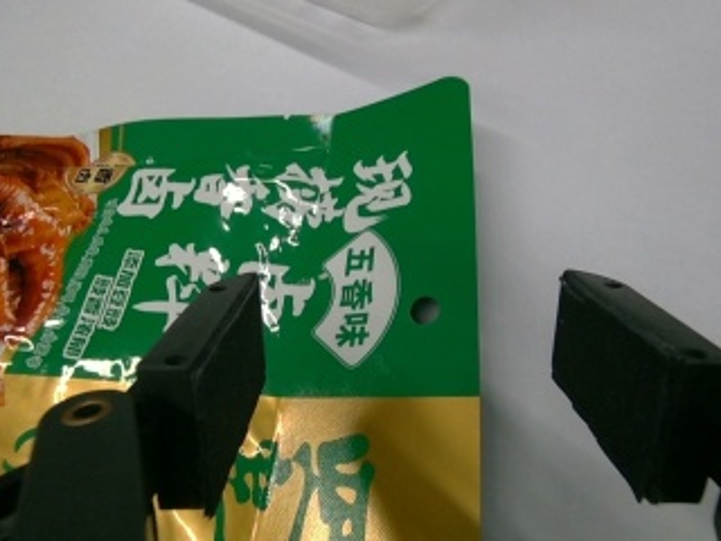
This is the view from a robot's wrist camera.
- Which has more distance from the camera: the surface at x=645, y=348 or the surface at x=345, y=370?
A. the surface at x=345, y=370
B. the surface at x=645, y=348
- A
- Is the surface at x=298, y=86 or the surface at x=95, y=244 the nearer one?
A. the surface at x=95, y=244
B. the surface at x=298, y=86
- A
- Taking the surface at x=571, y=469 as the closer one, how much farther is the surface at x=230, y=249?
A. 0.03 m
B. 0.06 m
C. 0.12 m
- A
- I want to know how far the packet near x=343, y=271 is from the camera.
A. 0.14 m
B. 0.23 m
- A
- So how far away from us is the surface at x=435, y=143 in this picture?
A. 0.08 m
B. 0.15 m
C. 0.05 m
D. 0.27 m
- B
